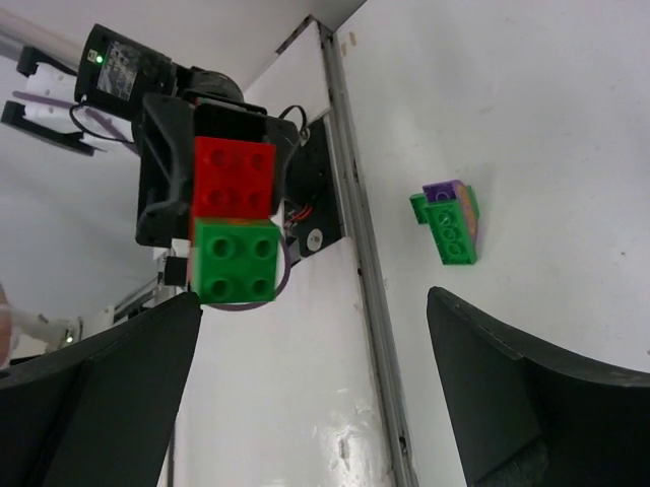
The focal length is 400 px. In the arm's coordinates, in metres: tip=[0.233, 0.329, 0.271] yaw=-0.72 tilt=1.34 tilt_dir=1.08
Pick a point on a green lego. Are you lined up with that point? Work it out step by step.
Green lego: pixel (236, 251)
Spot straight below the gripper: (539, 351)
Error right in the image ≈ -0.018 m
Error up in the image ≈ 0.017 m
Image right, in the arm's axes = (cos(yaw), sin(yaw)) = (cos(-0.72), sin(-0.72)) = (0.752, -0.659)
Image up, in the arm's axes = (-sin(yaw), cos(yaw)) = (0.659, 0.752)
Move = error right * image right + error up * image up = -0.018 * (0.752, -0.659) + 0.017 * (0.659, 0.752) = (-0.002, 0.025) m
Target = tip + move = (0.233, 0.329) + (-0.002, 0.025) = (0.231, 0.354) m
Distance to move = sqrt((-0.002)^2 + 0.025^2) = 0.025 m
Lined up (within 0.02 m)? 0.025 >= 0.02, so no
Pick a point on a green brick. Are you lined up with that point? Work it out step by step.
Green brick: pixel (450, 230)
Spot straight below the gripper: (539, 351)
Error right in the image ≈ -0.046 m
Error up in the image ≈ 0.109 m
Image right, in the arm's axes = (cos(yaw), sin(yaw)) = (cos(-0.72), sin(-0.72)) = (0.752, -0.659)
Image up, in the arm's axes = (-sin(yaw), cos(yaw)) = (0.659, 0.752)
Move = error right * image right + error up * image up = -0.046 * (0.752, -0.659) + 0.109 * (0.659, 0.752) = (0.037, 0.112) m
Target = tip + move = (0.233, 0.329) + (0.037, 0.112) = (0.270, 0.441) m
Distance to move = sqrt(0.037^2 + 0.112^2) = 0.118 m
Lined up (within 0.02 m)? 0.118 >= 0.02, so no
